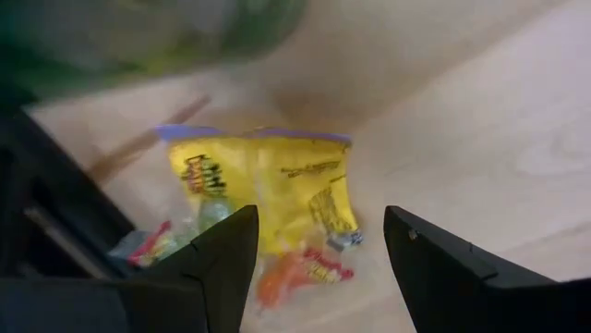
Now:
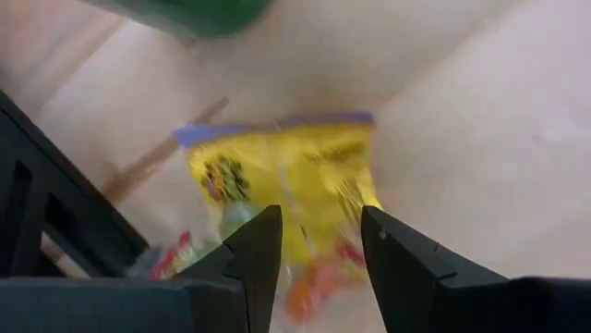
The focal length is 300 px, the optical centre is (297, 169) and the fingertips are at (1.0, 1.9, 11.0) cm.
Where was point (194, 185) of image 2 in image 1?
[174, 176]
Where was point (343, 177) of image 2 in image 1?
[318, 187]
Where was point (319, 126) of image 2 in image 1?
[296, 139]
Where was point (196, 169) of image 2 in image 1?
[176, 163]
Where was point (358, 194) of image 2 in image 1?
[332, 203]
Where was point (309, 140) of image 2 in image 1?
[286, 151]
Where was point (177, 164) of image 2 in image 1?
[159, 155]
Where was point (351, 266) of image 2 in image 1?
[318, 267]
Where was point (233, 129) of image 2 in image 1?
[214, 131]
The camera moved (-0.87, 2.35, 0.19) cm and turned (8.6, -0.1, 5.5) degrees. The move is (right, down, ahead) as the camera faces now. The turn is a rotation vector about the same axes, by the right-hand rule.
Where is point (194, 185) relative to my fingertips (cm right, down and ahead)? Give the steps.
Same point in image 1: (174, 176)
Lens distortion: small
Without the rotation = (174, 176) rotated by (-8.6, 0.1, -5.5) degrees = (176, 234)
Parallax in y = 234 − 185 = 49 px
Pixels from centre = 234 − 169 = 65 px
Depth = (focal length × move down − pixels from centre × move ahead) / parallax = (300 × 2.35 − 65 × 0.19) / 49 = (705 − 12.35) / 49 = 692.65 / 49 = 14.1 cm
Right of the camera = (x − centre x) × depth / focal length = (194 − 297) × 14.1 / 300 = -4.8 cm
Down from the camera = (y − centre y) × depth / focal length = (185 − 169) × 14.1 / 300 = 0.8 cm
Offset = (right, down, depth) − fingertips = (-4.8, 0.8, 14.1) − (1.0, 1.9, 11.0) = (-5.8, -1.1, 3.1) cm
Between the fingers? no
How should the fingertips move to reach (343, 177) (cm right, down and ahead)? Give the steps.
Same point in image 1: (318, 187)
Lens distortion: small
Without the rotation = (318, 187) rotated by (-8.6, 0.1, -5.5) degrees = (323, 231)
Parallax in y = 231 − 177 = 54 px
Pixels from centre = 231 − 169 = 62 px
Depth = (focal length × move down − pixels from centre × move ahead) / parallax = (300 × 2.35 − 62 × 0.19) / 54 = (705 − 11.78) / 54 = 693.22 / 54 = 12.8 cm
Right of the camera = (x − centre x) × depth / focal length = (343 − 297) × 12.8 / 300 = 2.0 cm
Down from the camera = (y − centre y) × depth / focal length = (177 − 169) × 12.8 / 300 = 0.3 cm
Offset = (right, down, depth) − fingertips = (2.0, 0.3, 12.8) − (1.0, 1.9, 11.0) = (1.0, -1.6, 1.8) cm
Between the fingers? no
